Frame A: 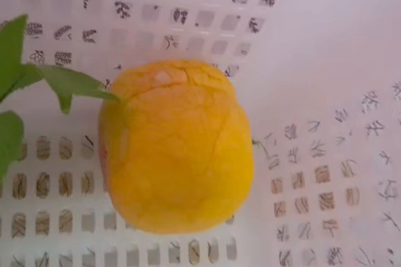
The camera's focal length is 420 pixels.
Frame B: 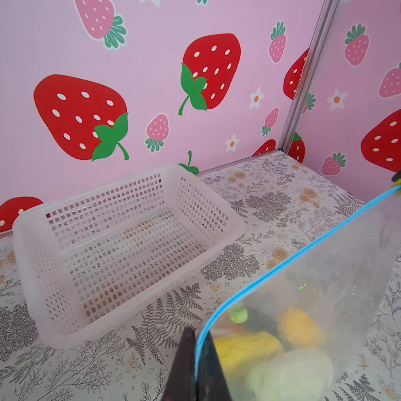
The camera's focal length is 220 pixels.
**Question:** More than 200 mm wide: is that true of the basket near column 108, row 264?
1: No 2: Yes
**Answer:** 2

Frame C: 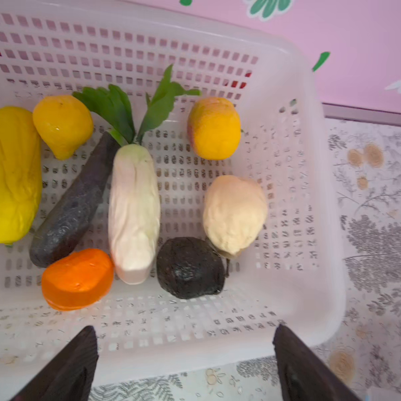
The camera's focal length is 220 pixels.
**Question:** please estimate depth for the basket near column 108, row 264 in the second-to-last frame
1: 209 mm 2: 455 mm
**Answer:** 2

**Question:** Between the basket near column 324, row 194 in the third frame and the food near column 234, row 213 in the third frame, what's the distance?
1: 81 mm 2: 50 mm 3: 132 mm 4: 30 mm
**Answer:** 1

